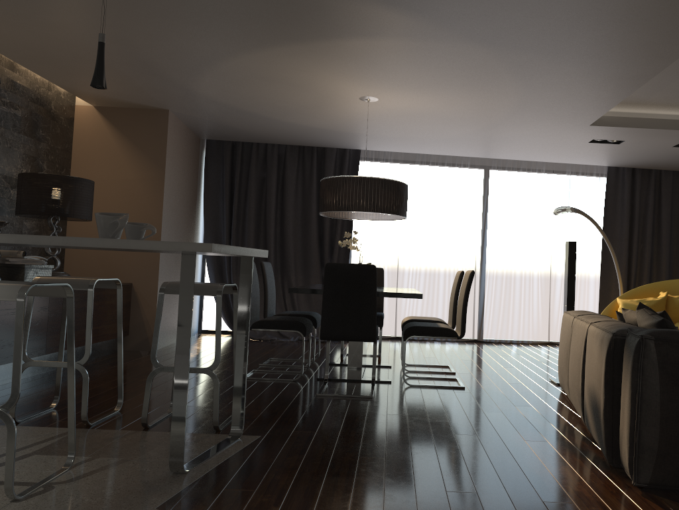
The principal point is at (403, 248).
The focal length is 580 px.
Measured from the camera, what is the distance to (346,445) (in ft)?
9.97

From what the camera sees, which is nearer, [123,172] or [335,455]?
[335,455]

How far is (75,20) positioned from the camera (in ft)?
12.9

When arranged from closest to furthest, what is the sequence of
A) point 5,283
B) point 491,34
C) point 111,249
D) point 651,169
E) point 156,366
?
point 5,283 → point 111,249 → point 156,366 → point 491,34 → point 651,169

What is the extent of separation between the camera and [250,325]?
4788 millimetres

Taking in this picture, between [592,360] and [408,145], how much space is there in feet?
14.9

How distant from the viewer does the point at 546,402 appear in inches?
172

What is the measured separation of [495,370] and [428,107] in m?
2.64

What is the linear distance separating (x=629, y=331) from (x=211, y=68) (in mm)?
3769

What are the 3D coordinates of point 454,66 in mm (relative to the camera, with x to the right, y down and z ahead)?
(388, -1390, 4435)

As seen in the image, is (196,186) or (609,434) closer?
(609,434)

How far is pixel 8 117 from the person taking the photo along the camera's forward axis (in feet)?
16.5

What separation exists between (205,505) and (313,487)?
0.44m

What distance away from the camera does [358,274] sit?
4.21 metres

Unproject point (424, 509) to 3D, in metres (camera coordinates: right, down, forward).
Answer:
(0.08, 1.01, 2.26)

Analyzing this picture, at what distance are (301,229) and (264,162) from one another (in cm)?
101

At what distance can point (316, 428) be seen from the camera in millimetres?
3341

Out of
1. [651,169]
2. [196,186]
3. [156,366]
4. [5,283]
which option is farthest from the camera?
[651,169]

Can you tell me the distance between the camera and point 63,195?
5014 millimetres

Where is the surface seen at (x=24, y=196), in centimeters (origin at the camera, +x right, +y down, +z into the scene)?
(-322, -45, 495)

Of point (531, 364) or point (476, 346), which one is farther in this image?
point (476, 346)

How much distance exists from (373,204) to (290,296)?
3163mm

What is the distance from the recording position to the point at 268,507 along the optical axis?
221cm
